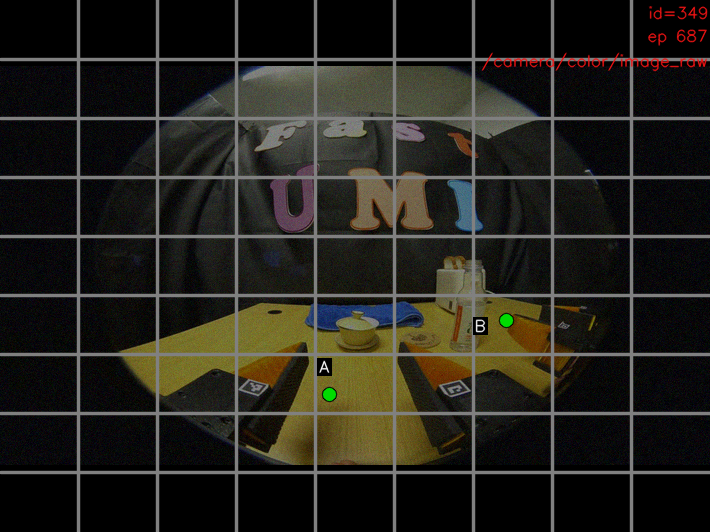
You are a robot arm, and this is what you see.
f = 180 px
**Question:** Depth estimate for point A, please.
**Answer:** 6.7 inches

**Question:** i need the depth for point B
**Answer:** 14.3 inches

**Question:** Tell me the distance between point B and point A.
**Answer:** 19.6 inches

